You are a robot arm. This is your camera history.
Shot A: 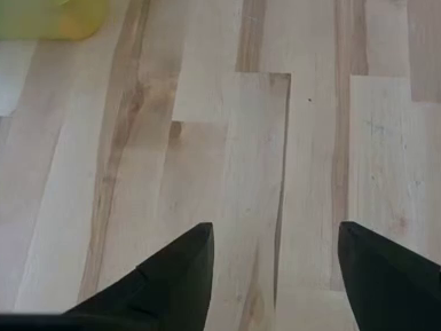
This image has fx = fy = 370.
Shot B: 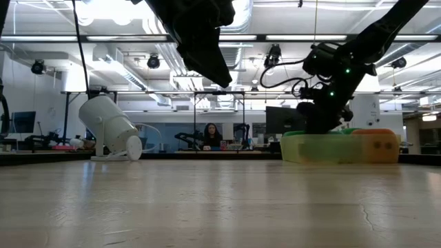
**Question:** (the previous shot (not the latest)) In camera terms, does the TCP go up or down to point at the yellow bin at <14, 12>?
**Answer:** up

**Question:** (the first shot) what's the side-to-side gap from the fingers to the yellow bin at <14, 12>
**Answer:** 19.0 cm to the left

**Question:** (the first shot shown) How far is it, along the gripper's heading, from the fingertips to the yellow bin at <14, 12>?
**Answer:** 21.3 cm

